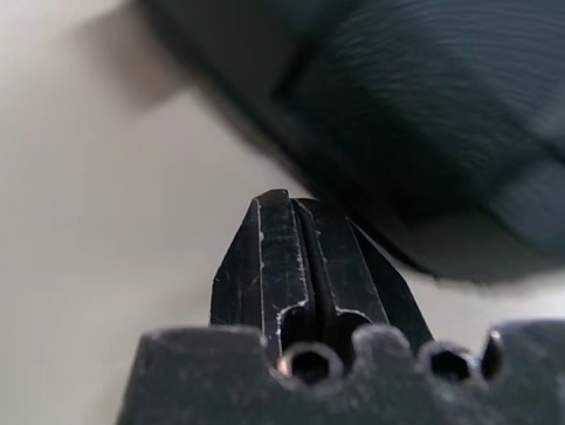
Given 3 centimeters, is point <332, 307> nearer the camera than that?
no
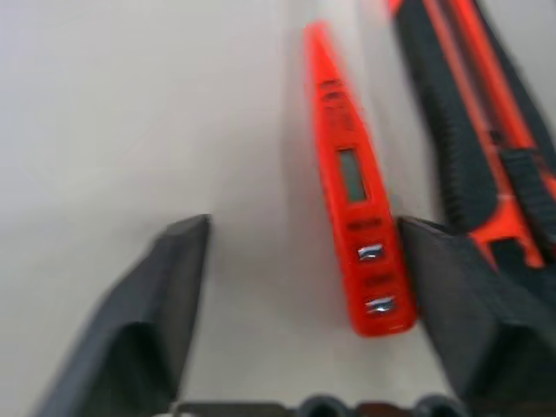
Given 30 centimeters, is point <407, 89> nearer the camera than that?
yes
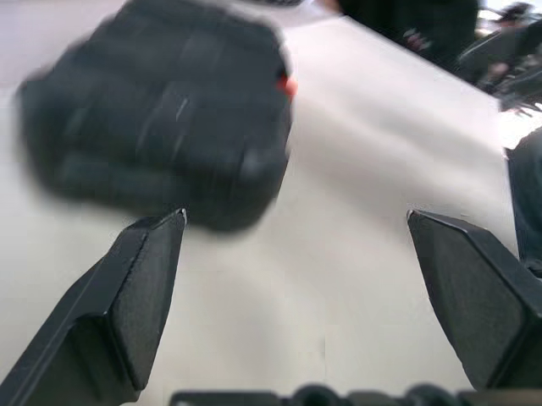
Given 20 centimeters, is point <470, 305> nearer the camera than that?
yes
